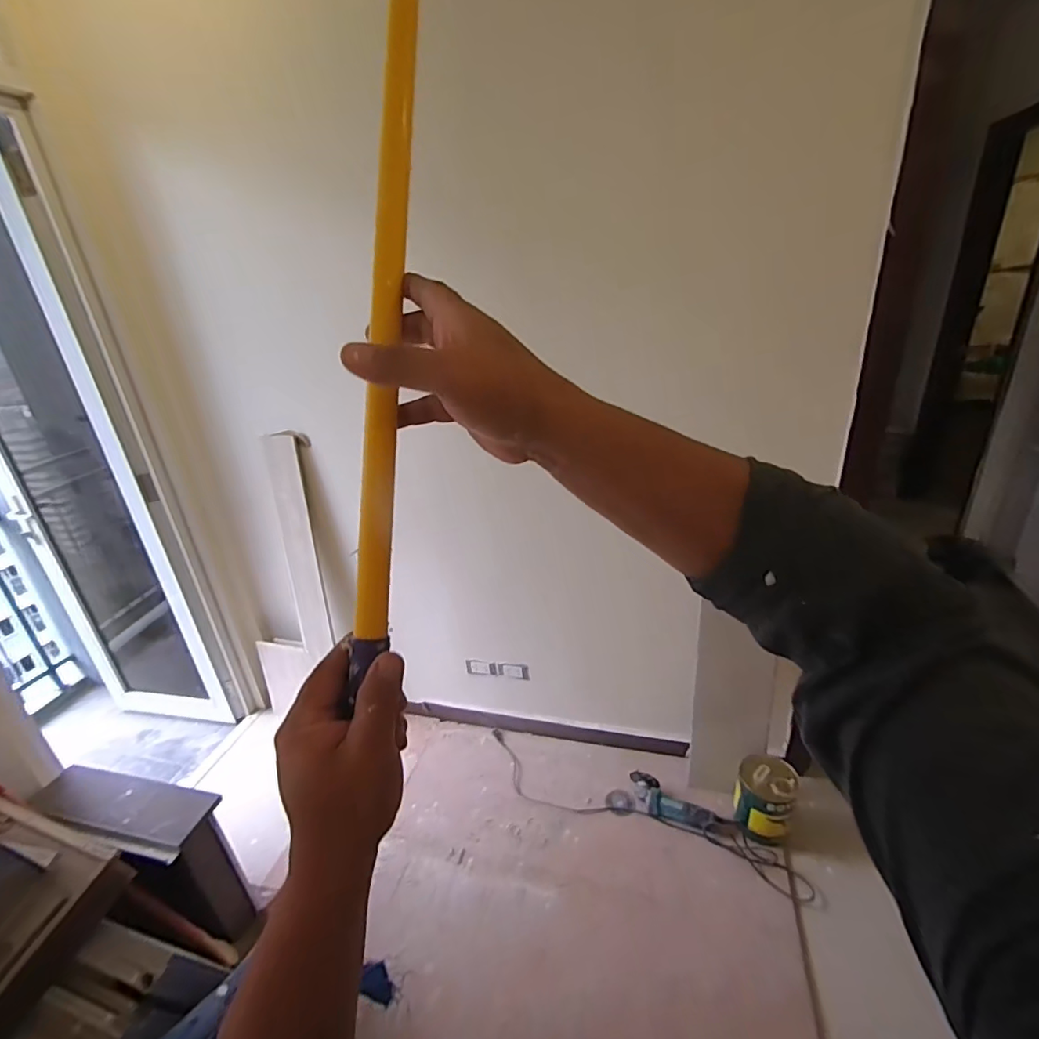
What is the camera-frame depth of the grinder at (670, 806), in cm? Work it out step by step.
Opposite edges: (608, 793), (726, 822)
Real size parallel to the image plane ≈ 37.9 cm
Size in the image = √((726 − 608)² + (822 − 793)²) = 122 px
Focal length ≈ 520 px
Depth = focal length × real size / size in the image = 520 × 37.9 / 122 = 161.5 cm
